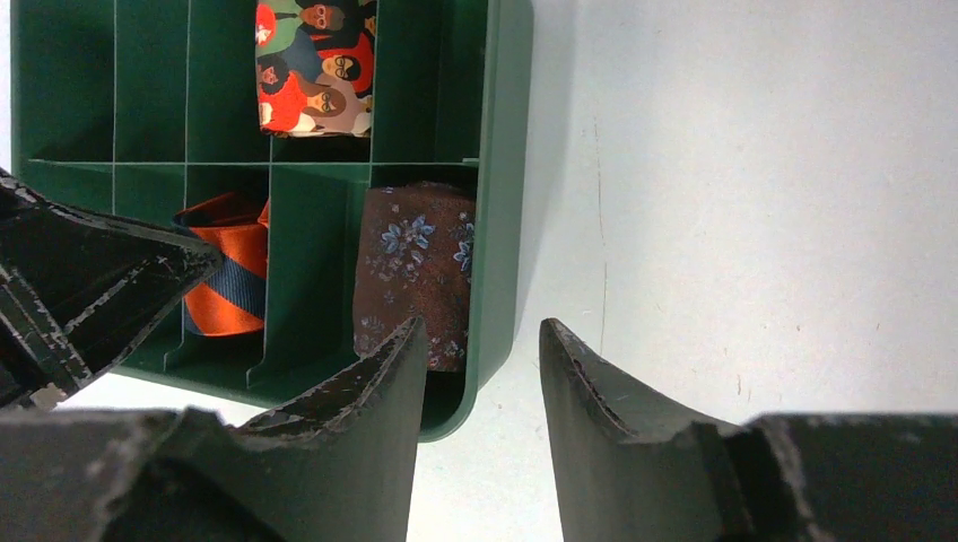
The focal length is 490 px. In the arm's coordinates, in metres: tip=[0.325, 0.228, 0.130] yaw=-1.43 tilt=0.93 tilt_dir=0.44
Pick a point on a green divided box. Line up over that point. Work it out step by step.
Green divided box: pixel (138, 138)
Spot straight below the gripper: (567, 300)
Offset right in the image ≈ -0.254 m
Offset up in the image ≈ 0.100 m
Image right, in the arm's axes = (cos(yaw), sin(yaw)) = (cos(-1.43), sin(-1.43)) = (0.140, -0.990)
Image up, in the arm's axes = (-sin(yaw), cos(yaw)) = (0.990, 0.140)
Move = offset right · image right + offset up · image up = -0.254 · (0.140, -0.990) + 0.100 · (0.990, 0.140) = (0.063, 0.265) m
Goal = tip + move = (0.325, 0.228) + (0.063, 0.265) = (0.388, 0.493) m
Length of the move = √(0.063² + 0.265²) = 0.272 m
Lined up already (within 0.02 m)? 0.272 ≥ 0.02, so no
